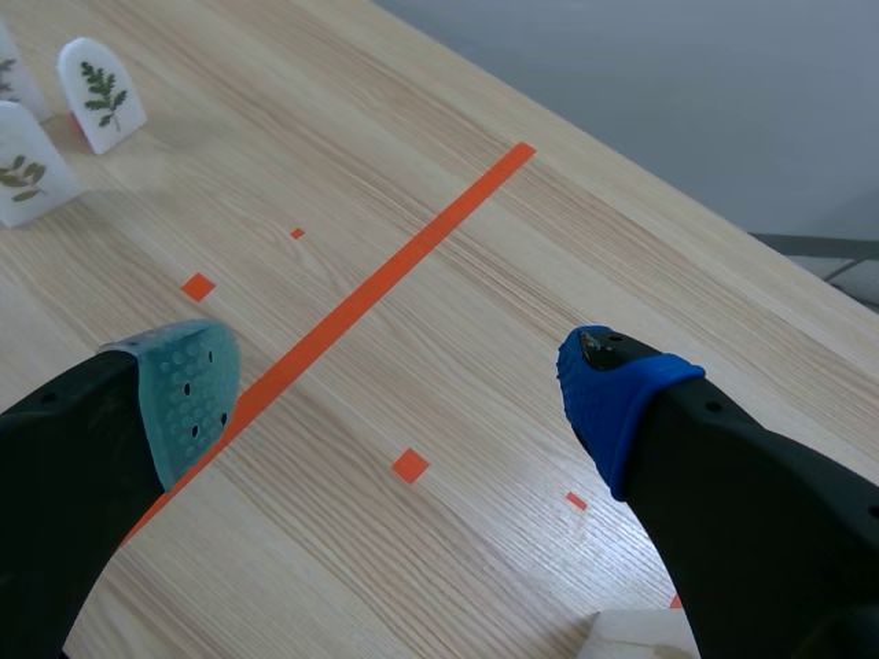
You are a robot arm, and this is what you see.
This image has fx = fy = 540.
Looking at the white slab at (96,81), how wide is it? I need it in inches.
Roughly 2.1 inches
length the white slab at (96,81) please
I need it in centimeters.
Roughly 8.8 centimeters
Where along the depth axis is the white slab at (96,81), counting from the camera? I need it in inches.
Roughly 16.7 inches
